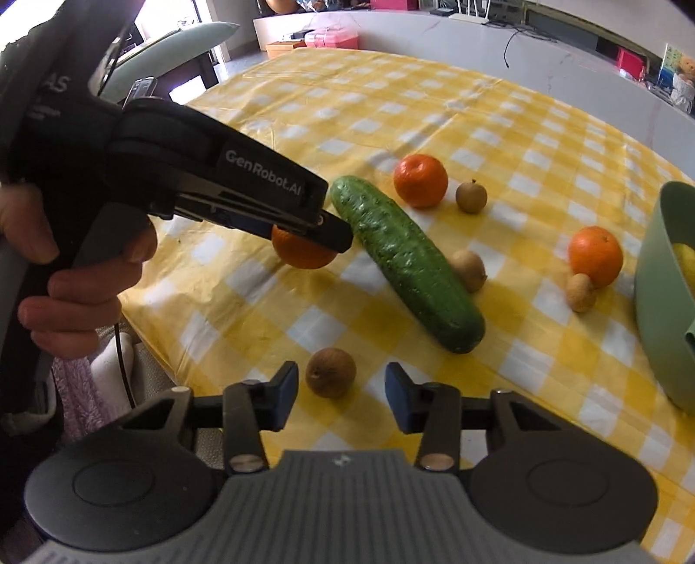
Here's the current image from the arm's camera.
Operator: I want to know how far the pale longan at 581,293 is from the camera.
Robot: Approximately 17.1 cm
Operator: which one closer to camera, the small brown longan at 471,198 or the cucumber?
Robot: The cucumber
Operator: Measure the width of the cucumber from the image.
Robot: Approximately 3.6 cm
Operator: How far does the camera sit from the yellow-and-white checked tablecloth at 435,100?
Robot: Approximately 35.8 cm
